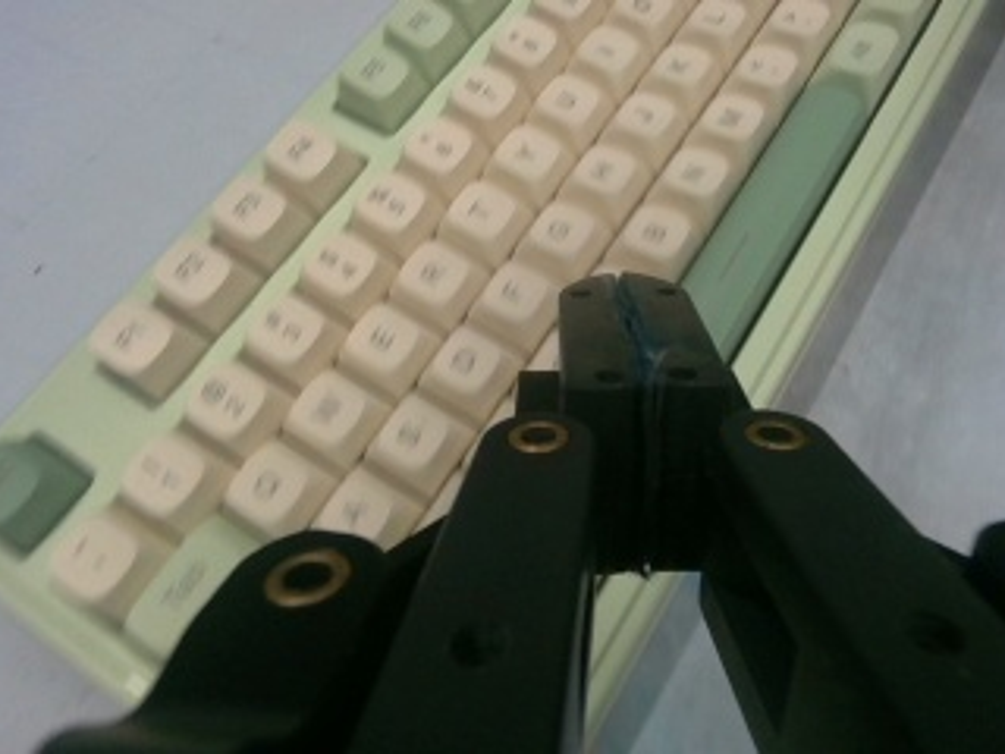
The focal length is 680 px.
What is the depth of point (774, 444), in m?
0.08
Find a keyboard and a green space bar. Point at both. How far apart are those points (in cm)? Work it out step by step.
Keyboard: at (538, 142), depth ~ 16.5 cm
Green space bar: at (749, 246), depth ~ 15.1 cm
Gap in the image plane ~ 5.5 cm
Depth gap = 16.5 - 15.1 = 1.4 cm
Distance = sqrt(gap in the image plane**2 + depth gap**2) = sqrt(5.5**2 + 1.4**2) = 5.7 cm
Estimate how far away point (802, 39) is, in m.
0.17
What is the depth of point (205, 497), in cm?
13.7
